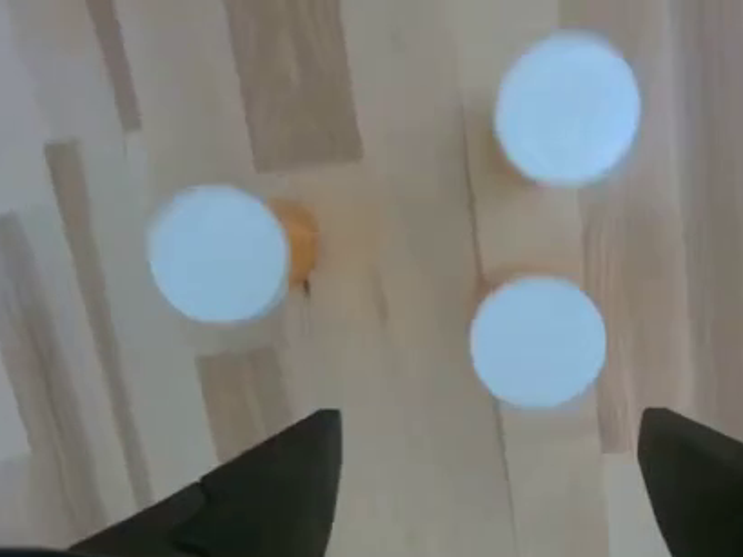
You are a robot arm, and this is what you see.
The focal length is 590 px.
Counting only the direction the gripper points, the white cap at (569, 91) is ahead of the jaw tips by 9.9 cm.
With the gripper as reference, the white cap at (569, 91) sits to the right.
